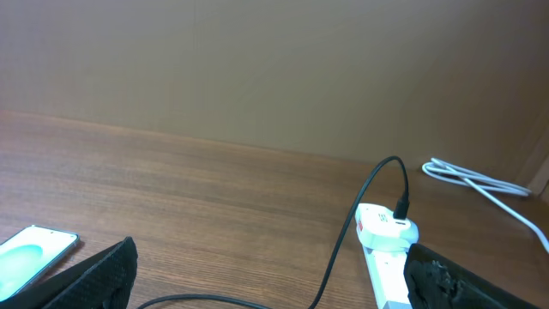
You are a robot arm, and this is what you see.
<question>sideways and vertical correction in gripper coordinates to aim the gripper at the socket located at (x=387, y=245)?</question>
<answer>right: 13.7 cm and down: 16.6 cm</answer>
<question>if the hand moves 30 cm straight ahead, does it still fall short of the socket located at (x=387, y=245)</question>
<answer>nope</answer>
